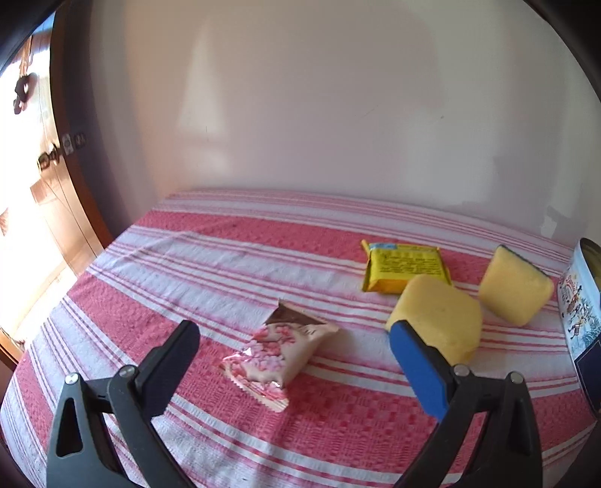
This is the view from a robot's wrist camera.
1. the spot at (356,277) or the spot at (371,314) nearer to camera
the spot at (371,314)
2. Along the viewing direction, how far away is the spot at (145,211)?
approximately 52.2 cm
3. How far is the spot at (475,146) from where the picture was taken?
approximately 21.1 cm
